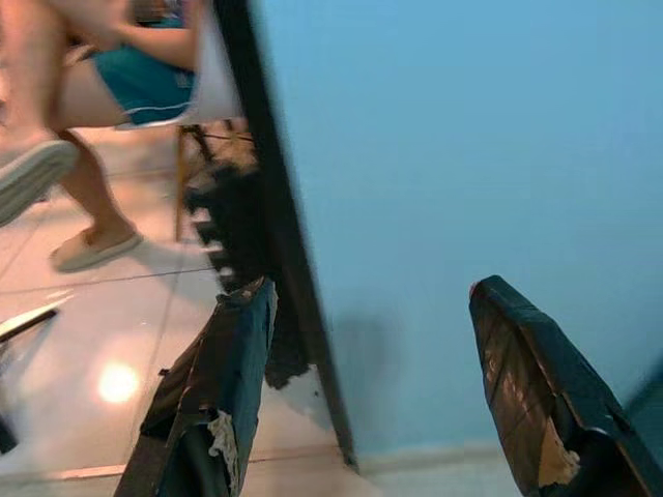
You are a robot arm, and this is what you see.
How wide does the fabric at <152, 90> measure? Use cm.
12.9

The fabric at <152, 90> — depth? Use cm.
87.7

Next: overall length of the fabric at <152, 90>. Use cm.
20.7

